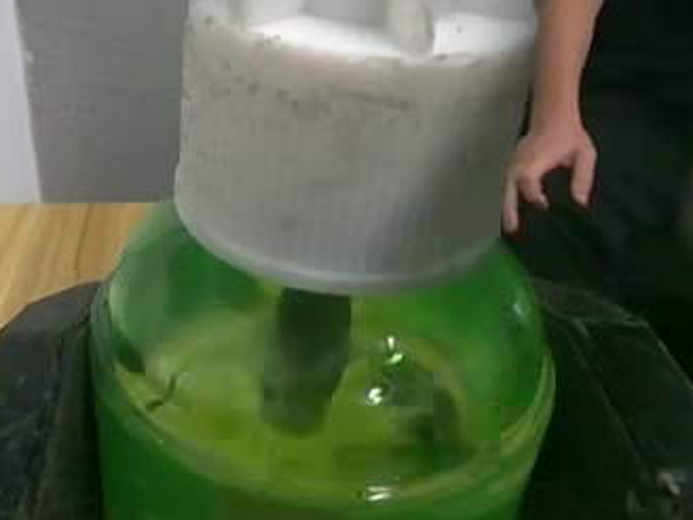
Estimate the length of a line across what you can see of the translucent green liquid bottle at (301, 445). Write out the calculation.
Real span ≈ 3.5 cm
Edges: (100, 421), (526, 473)
Apparent span = √((526 − 100)² + (473 − 421)²) = 429 px
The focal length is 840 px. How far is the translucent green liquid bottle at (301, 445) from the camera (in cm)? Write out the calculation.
Depth = focal length × real span ÷ apparent span = 840 × 3.5 ÷ 429 = 6.9 cm
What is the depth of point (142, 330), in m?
0.068
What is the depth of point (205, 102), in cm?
5.9
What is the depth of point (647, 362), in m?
0.071
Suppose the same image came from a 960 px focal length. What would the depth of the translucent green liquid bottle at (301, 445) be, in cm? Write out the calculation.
Depth = focal length × real span ÷ apparent span = 960 × 3.5 ÷ 429 = 7.8 cm
